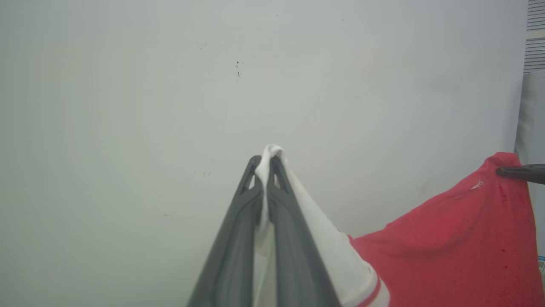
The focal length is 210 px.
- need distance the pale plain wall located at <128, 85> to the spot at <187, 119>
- 14.2 centimetres
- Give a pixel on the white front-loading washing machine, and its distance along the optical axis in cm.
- I don't see any white front-loading washing machine in this image.
